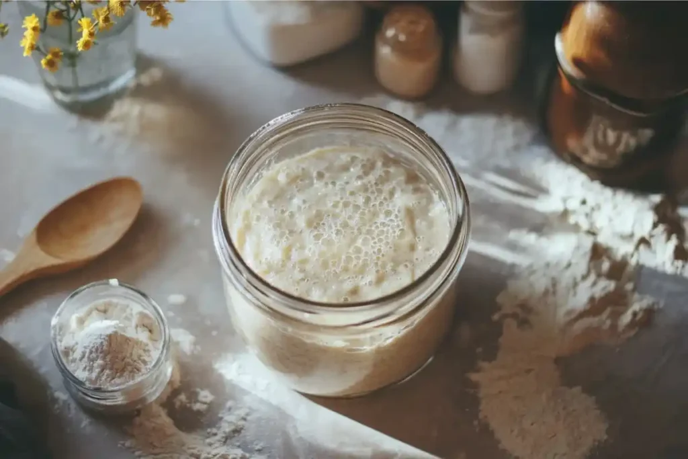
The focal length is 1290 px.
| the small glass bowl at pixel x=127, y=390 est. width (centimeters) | 5.0 |
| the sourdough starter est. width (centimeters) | 9.0 |
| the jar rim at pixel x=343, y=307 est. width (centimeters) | 10.5 |
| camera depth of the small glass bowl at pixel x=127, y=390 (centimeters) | 55.3 |
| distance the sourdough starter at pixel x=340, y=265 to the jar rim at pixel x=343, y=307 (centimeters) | 4.2 |
